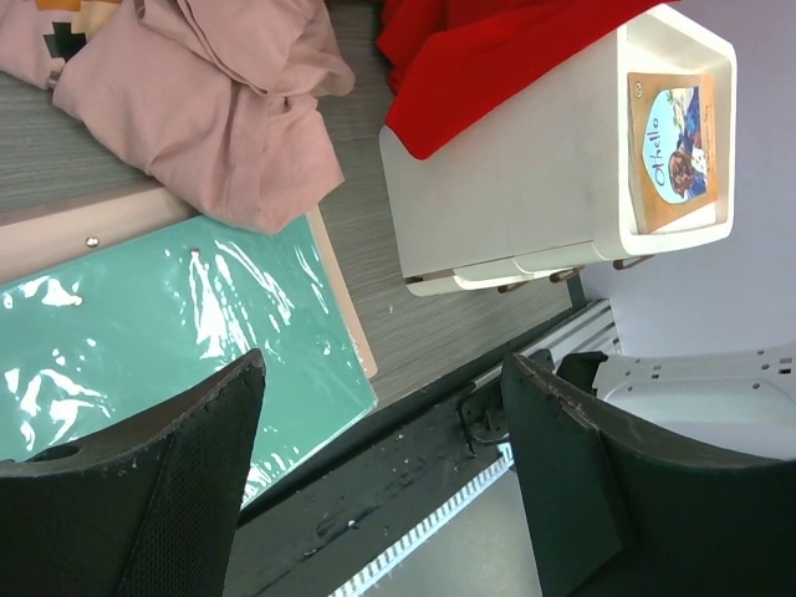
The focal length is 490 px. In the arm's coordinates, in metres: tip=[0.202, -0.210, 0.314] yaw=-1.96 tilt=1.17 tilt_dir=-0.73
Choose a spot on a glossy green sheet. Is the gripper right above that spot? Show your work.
Glossy green sheet: at (108, 332)
Spot straight below the gripper: (157, 376)
Offset right in the image ≈ -0.036 m
Offset up in the image ≈ 0.030 m
Image right, in the arm's axes = (cos(yaw), sin(yaw)) = (cos(-1.96), sin(-1.96)) = (-0.379, -0.925)
Image up, in the arm's axes = (-sin(yaw), cos(yaw)) = (0.925, -0.379)
Move = offset right × image right + offset up × image up = -0.036 × (-0.379, -0.925) + 0.030 × (0.925, -0.379) = (0.041, 0.022) m
Goal = tip + move = (0.202, -0.210) + (0.041, 0.022) = (0.243, -0.188) m
Length of the move = √(0.041² + 0.022²) = 0.047 m
Lined up (within 0.02 m)? 0.047 ≥ 0.02, so no
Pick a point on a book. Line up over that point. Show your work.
Book: at (673, 118)
Spot straight below the gripper: (157, 376)
Offset right in the image ≈ 0.358 m
Offset up in the image ≈ 0.231 m
Image right, in the arm's axes = (cos(yaw), sin(yaw)) = (cos(-1.96), sin(-1.96)) = (-0.379, -0.925)
Image up, in the arm's axes = (-sin(yaw), cos(yaw)) = (0.925, -0.379)
Move = offset right × image right + offset up × image up = 0.358 × (-0.379, -0.925) + 0.231 × (0.925, -0.379) = (0.078, -0.419) m
Goal = tip + move = (0.202, -0.210) + (0.078, -0.419) = (0.280, -0.629) m
Length of the move = √(0.078² + (-0.419)²) = 0.426 m
Lined up before moving (within 0.02 m)? 0.426 ≥ 0.02, so no
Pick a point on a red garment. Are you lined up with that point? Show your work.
Red garment: at (463, 55)
Spot straight below the gripper: (157, 376)
Offset right in the image ≈ 0.189 m
Offset up in the image ≈ 0.273 m
Image right, in the arm's axes = (cos(yaw), sin(yaw)) = (cos(-1.96), sin(-1.96)) = (-0.379, -0.925)
Image up, in the arm's axes = (-sin(yaw), cos(yaw)) = (0.925, -0.379)
Move = offset right × image right + offset up × image up = 0.189 × (-0.379, -0.925) + 0.273 × (0.925, -0.379) = (0.181, -0.278) m
Goal = tip + move = (0.202, -0.210) + (0.181, -0.278) = (0.383, -0.488) m
Length of the move = √(0.181² + (-0.278)²) = 0.332 m
Lined up (within 0.02 m)? 0.332 ≥ 0.02, so no
